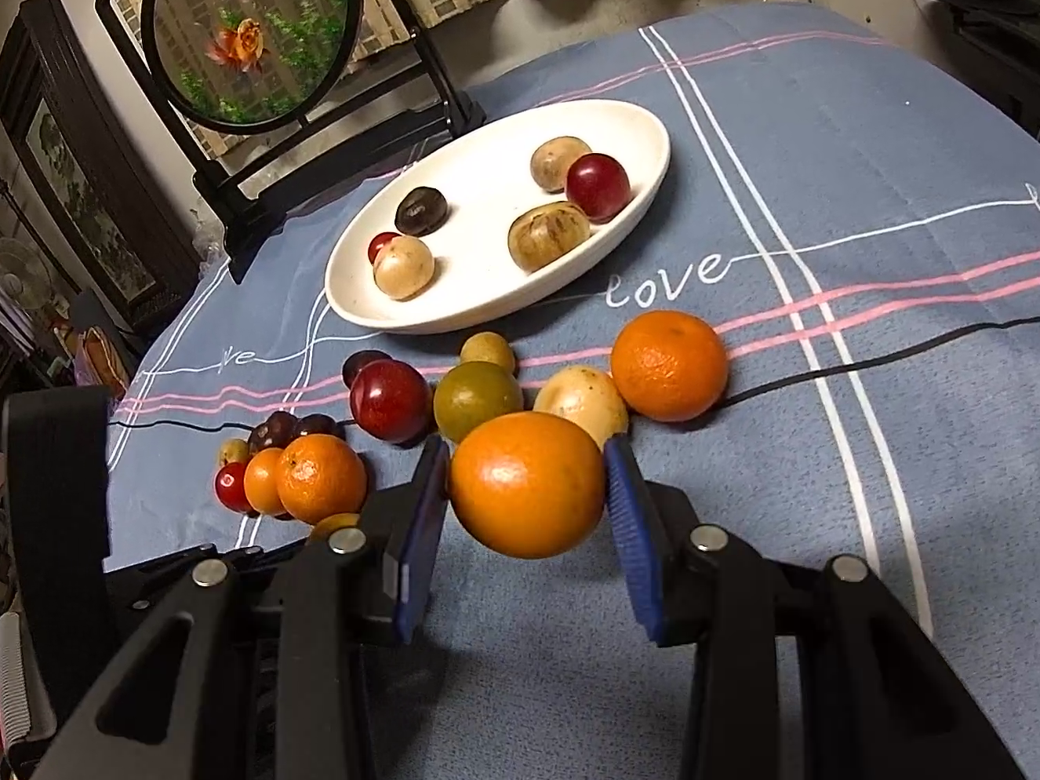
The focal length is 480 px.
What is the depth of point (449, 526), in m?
0.188
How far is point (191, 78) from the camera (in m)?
0.421
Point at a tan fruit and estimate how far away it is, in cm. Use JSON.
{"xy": [582, 396], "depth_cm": 17.0}
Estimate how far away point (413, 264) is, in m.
0.295
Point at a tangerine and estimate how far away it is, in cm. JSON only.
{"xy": [525, 474], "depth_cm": 10.1}
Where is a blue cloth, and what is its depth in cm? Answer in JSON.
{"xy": [839, 180], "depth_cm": 21.4}
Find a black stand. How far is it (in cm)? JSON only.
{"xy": [251, 219], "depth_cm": 56.7}
